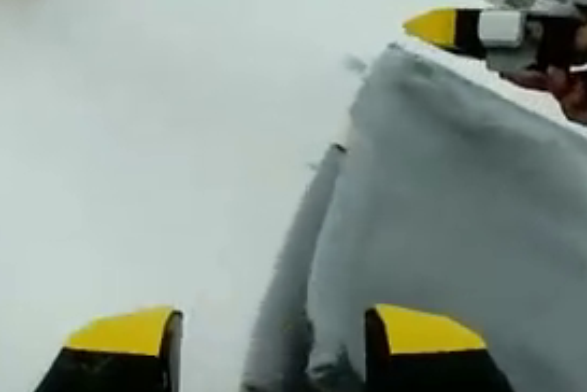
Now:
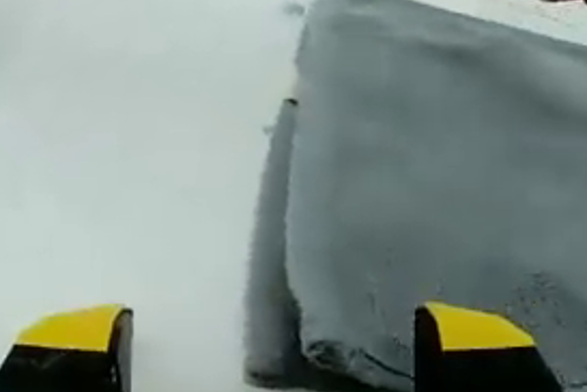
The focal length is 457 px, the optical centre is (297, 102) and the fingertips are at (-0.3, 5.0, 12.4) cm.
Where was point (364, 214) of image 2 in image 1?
[387, 262]
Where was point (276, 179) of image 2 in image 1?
[312, 212]
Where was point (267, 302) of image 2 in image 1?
[280, 322]
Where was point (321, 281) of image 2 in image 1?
[338, 310]
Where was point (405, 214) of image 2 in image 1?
[423, 272]
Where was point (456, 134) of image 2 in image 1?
[484, 211]
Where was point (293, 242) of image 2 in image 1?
[318, 271]
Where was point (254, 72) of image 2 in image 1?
[309, 113]
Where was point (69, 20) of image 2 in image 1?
[140, 24]
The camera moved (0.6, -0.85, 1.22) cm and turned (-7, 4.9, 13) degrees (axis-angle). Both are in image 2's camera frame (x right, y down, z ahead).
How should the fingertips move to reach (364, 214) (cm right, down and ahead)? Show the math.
Same point in image 1: (387, 262)
Lens distortion: too large to triangulate
Estimated depth ≈ 17.6 cm
Right of the camera = (x − centre x) × depth ÷ focal length = (364 − 297) × 17.6 ÷ 457 = 2.6 cm
Down from the camera = (y − centre y) × depth ÷ focal length = (214 − 102) × 17.6 ÷ 457 = 4.3 cm
Offset = (right, down, depth) − fingertips = (2.6, 4.3, 17.6) − (-0.3, 5.0, 12.4) = (2.9, -0.7, 5.2) cm
Between the fingers? no
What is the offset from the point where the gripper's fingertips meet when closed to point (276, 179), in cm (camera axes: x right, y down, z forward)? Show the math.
Same point in image 1: (312, 212)
Lens distortion: too large to triangulate
Estimated depth ≈ 18.8 cm
Right of the camera = (x − centre x) × depth ÷ focal length = (276 − 297) × 18.8 ÷ 457 = -0.9 cm
Down from the camera = (y − centre y) × depth ÷ focal length = (179 − 102) × 18.8 ÷ 457 = 3.2 cm
Offset = (right, down, depth) − fingertips = (-0.9, 3.2, 18.8) − (-0.3, 5.0, 12.4) = (-0.6, -1.8, 6.4) cm
Between the fingers? no
